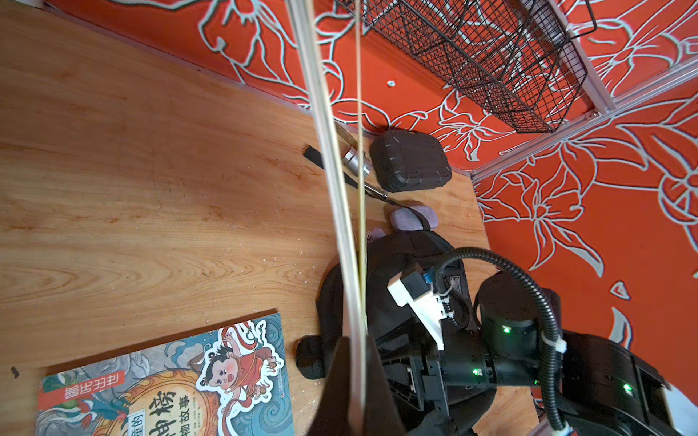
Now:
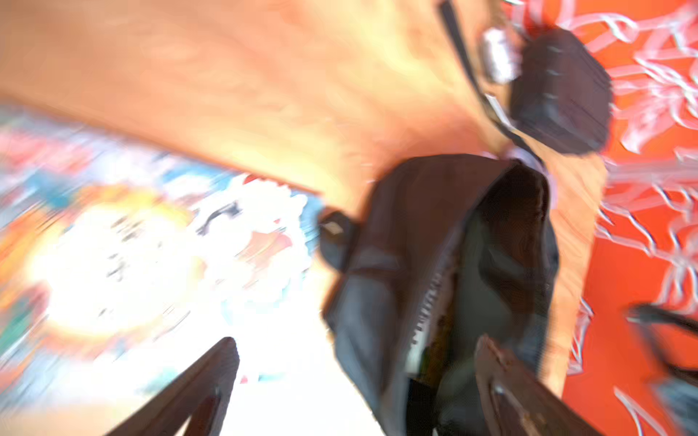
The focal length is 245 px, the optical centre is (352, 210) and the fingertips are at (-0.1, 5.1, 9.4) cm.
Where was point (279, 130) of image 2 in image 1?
[236, 286]
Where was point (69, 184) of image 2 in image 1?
[118, 394]
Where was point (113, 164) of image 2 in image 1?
[140, 368]
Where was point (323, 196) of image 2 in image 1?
[277, 311]
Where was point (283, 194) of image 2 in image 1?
[249, 327]
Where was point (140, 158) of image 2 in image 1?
[155, 354]
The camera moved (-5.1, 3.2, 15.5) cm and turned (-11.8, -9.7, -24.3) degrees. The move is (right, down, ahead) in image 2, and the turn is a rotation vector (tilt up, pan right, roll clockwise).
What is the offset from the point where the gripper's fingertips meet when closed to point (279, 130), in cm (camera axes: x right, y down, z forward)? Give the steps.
In image 1: (236, 286)
Lens distortion: small, but non-square pixels can throw off triangulation
Depth ≈ 23.1 cm
Right of the camera ≈ -6.9 cm
Down from the camera ≈ -7.0 cm
From the fingertips = (right, down, depth) - fingertips = (-6.9, -7.0, 23.1) - (-0.1, 5.1, 9.4) = (-6.8, -12.1, 13.7) cm
Between the fingers? no
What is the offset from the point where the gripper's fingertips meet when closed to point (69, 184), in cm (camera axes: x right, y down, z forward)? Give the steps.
In image 1: (118, 394)
Lens distortion: small
With the camera's turn undone = (118, 394) rotated by (11.8, 9.7, 24.3) degrees = (167, 230)
Parallax in x = 167 - 69 = 98 px
Pixels from centre = 167 - 352 = -185 px
Depth = (focal length * move right - pixels from centre * move ahead) / parallax = (245 * (-5.1) - (-185) * 15.5) / 98 = (-1249.5 - (-2867.5)) / 98 = 1618 / 98 = 16.5 cm
Right of the camera ≈ -19.2 cm
Down from the camera ≈ -1.6 cm
From the fingertips = (right, down, depth) - fingertips = (-19.2, -1.6, 16.5) - (-0.1, 5.1, 9.4) = (-19.1, -6.7, 7.1) cm
Between the fingers? no
